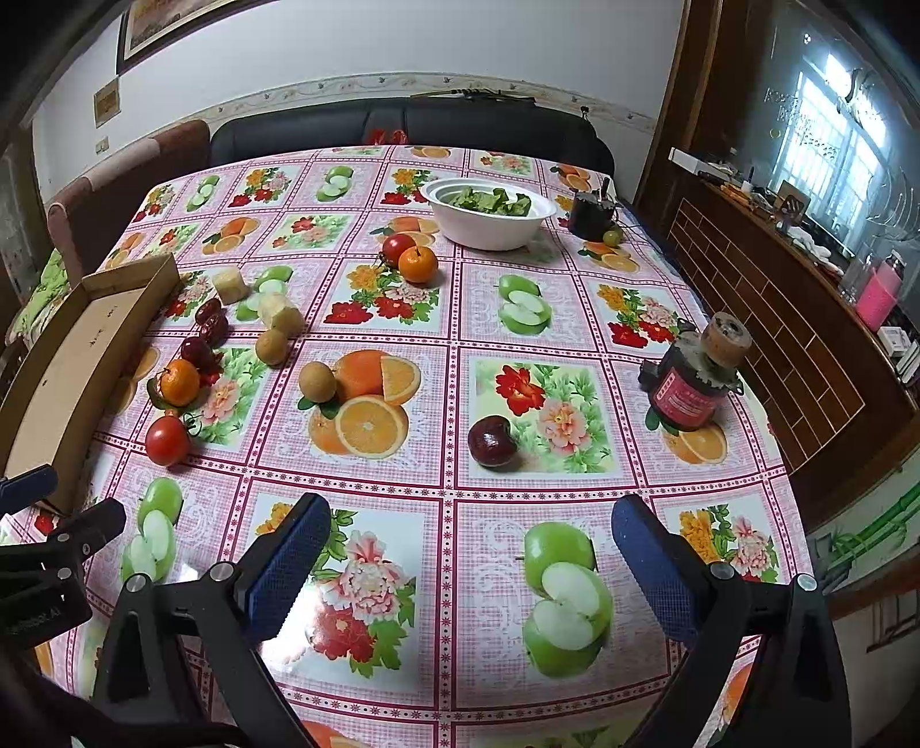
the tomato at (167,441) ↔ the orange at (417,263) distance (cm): 24.3
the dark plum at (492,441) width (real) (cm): 2.5
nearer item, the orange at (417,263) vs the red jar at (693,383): red jar
